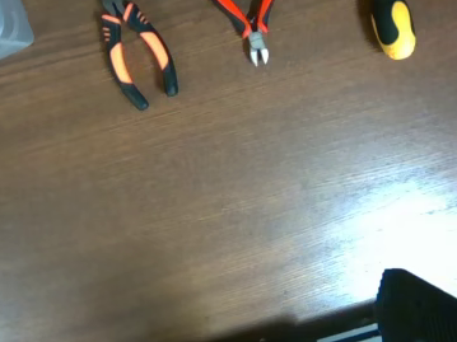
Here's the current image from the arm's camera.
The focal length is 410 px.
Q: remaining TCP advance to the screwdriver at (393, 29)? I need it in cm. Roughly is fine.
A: 29 cm
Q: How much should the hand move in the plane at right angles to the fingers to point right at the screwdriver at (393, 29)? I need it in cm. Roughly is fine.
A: right 19 cm, then up 1 cm
